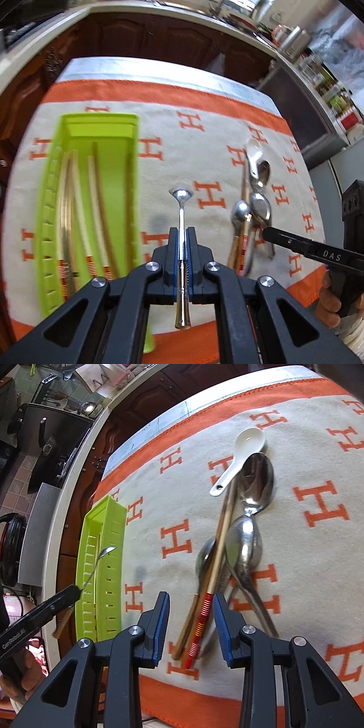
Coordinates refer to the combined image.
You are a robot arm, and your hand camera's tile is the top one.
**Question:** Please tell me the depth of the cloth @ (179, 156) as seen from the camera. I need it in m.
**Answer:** 0.278 metres, roughly.

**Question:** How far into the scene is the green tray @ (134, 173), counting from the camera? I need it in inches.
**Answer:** Roughly 7.6 inches from the viewpoint.

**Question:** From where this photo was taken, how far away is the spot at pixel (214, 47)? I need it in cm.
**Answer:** The depth is 73.9 centimetres.

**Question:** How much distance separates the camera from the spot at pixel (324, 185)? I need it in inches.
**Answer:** 23.4 inches.

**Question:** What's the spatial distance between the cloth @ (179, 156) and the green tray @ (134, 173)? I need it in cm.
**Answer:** approx 10.4 centimetres

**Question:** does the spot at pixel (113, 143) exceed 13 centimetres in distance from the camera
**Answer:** yep

